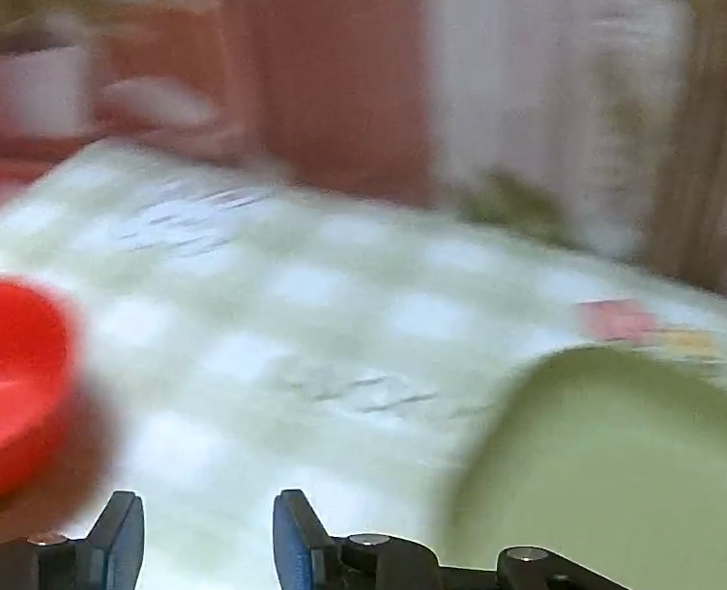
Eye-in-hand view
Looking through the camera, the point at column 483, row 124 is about 0.434 m away.
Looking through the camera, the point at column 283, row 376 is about 0.326 m away.
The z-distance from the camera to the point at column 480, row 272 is 0.395 m.
